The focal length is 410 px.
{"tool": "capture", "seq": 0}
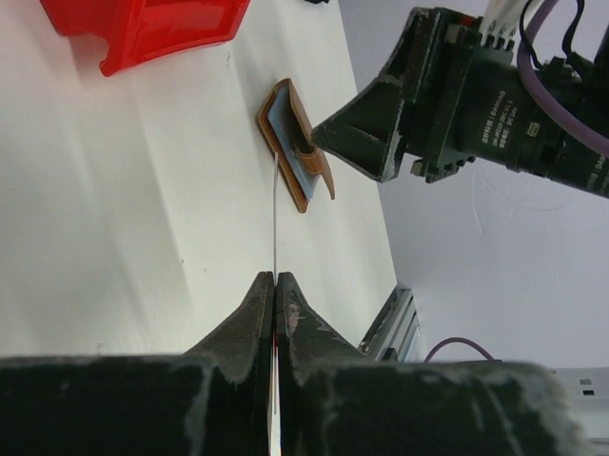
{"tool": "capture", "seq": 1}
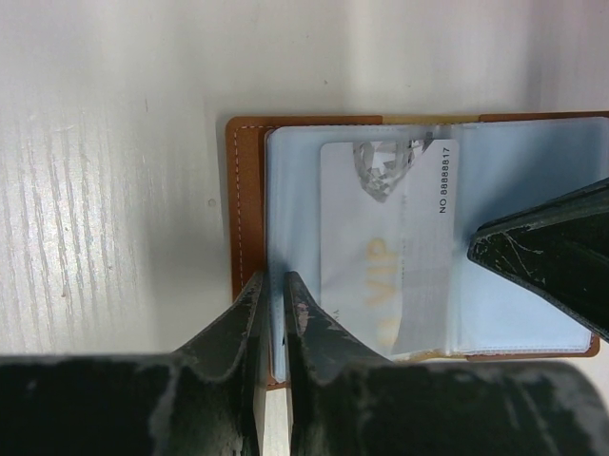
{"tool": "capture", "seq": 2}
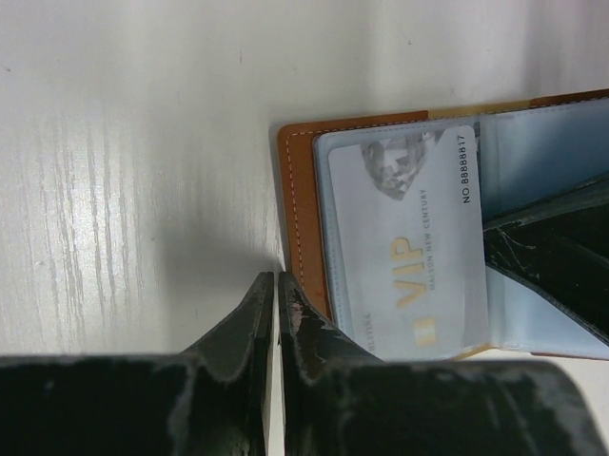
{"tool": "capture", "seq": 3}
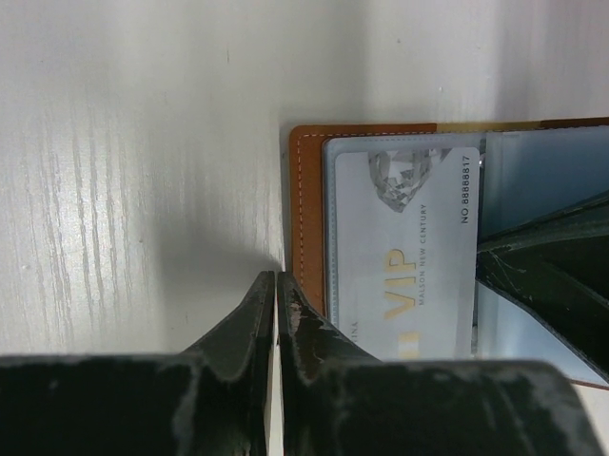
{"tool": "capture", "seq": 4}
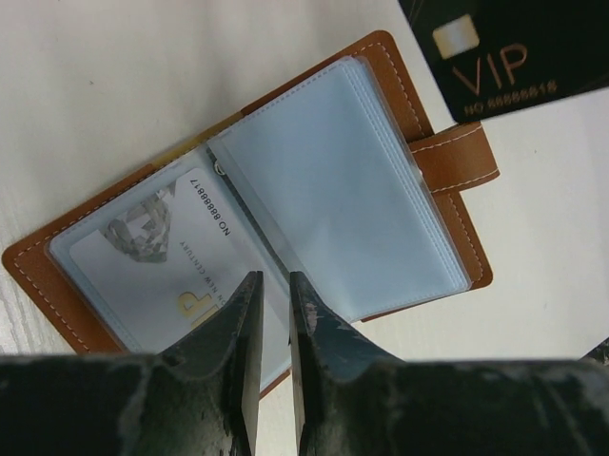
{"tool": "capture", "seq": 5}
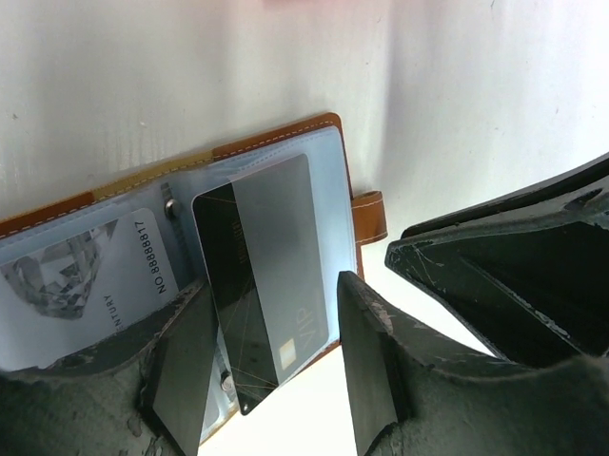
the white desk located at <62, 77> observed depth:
11cm
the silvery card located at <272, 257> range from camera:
14cm
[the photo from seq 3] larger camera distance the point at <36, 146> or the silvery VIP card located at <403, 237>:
the silvery VIP card located at <403, 237>
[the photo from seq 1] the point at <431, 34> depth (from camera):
16cm
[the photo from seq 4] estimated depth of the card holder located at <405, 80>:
13cm
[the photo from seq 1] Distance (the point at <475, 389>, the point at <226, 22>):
14cm
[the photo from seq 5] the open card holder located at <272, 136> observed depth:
16cm
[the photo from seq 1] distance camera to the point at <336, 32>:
15cm
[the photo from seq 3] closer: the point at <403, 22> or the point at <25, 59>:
the point at <25, 59>
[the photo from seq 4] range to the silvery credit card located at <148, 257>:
14cm
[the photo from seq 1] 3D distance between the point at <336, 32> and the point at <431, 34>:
4cm
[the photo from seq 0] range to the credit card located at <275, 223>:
35cm
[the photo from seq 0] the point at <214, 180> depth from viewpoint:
28cm
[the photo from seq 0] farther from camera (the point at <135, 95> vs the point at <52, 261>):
the point at <135, 95>
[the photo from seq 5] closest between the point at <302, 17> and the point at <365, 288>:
the point at <365, 288>
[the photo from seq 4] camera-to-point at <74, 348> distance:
13cm
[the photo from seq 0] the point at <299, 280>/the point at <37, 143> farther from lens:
the point at <299, 280>
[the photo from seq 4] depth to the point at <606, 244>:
31cm
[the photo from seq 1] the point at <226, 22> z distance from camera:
14cm
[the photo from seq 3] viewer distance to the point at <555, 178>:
15cm
